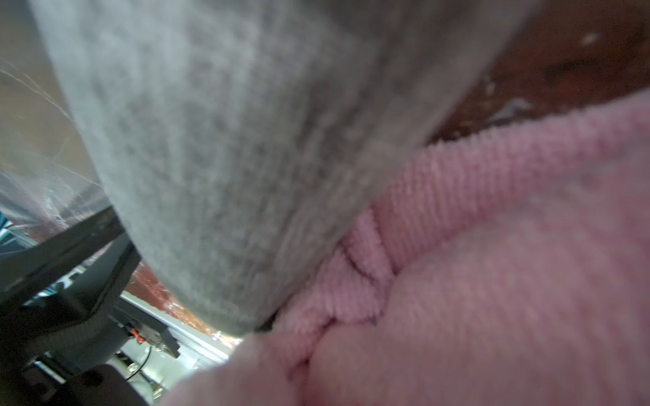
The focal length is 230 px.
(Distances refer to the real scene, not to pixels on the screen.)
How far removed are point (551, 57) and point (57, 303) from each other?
0.625 ft

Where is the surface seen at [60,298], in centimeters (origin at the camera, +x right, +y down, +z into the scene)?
(-12.2, 4.3, 10.6)

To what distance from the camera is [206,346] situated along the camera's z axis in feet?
0.836

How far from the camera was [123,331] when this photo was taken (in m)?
0.310

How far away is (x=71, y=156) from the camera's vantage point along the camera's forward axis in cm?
14.5

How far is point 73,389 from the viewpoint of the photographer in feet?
0.298

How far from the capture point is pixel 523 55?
0.151ft

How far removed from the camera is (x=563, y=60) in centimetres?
4.3

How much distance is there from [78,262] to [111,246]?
0.013 meters

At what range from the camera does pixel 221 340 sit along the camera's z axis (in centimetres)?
22.7

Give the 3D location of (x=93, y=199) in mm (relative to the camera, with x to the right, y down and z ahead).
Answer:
(-167, 0, 167)

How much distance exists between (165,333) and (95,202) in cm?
19.3

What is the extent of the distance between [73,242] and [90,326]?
0.131 feet

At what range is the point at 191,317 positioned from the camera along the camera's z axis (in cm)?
22.3
